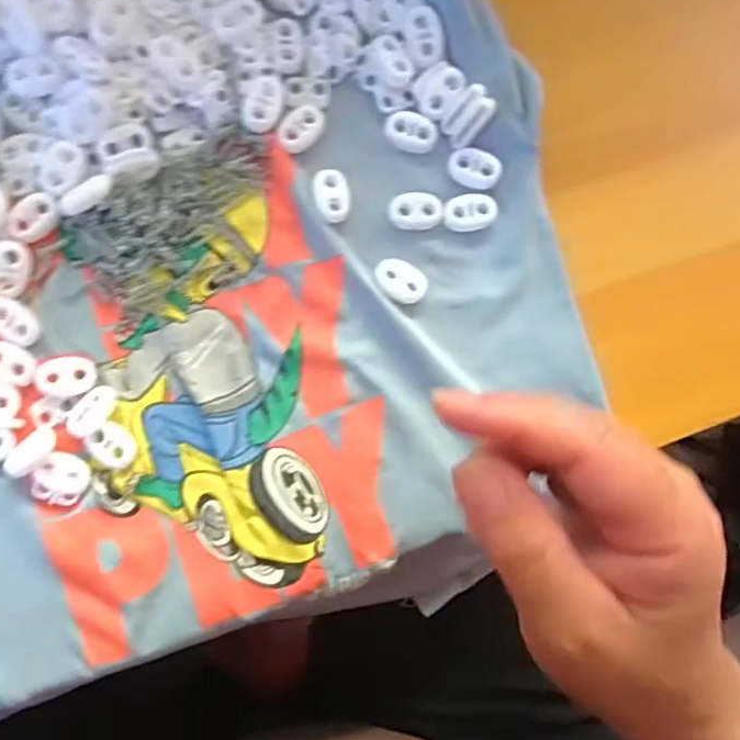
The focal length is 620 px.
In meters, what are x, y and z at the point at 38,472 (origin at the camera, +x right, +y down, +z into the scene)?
(-0.132, 0.041, 0.230)

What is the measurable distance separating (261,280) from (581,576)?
0.164 metres

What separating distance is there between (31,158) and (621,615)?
264 millimetres

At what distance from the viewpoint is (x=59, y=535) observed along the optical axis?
22.6cm

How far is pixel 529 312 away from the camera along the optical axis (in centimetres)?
27.4

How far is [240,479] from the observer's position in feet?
0.808

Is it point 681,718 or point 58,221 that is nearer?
point 681,718

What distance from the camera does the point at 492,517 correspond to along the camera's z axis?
17.7 cm

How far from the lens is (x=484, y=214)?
0.273 metres

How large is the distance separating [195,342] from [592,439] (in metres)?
0.156

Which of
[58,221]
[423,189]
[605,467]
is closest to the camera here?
[605,467]

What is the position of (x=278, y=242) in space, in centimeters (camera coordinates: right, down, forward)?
(-4.0, -5.3, 26.1)

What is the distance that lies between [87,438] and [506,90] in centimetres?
22.3

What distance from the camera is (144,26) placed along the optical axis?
0.812 feet

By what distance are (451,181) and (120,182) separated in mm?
138

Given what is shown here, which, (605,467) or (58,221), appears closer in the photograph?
(605,467)

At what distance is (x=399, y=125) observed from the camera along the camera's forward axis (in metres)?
0.271

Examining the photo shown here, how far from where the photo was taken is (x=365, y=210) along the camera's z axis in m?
0.266

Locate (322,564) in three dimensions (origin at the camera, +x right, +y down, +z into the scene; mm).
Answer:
(-21, 80, 247)

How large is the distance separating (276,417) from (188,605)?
8.4cm

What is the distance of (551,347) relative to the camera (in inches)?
10.72

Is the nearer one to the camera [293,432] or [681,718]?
[681,718]

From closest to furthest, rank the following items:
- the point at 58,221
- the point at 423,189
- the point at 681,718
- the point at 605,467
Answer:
1. the point at 605,467
2. the point at 681,718
3. the point at 58,221
4. the point at 423,189
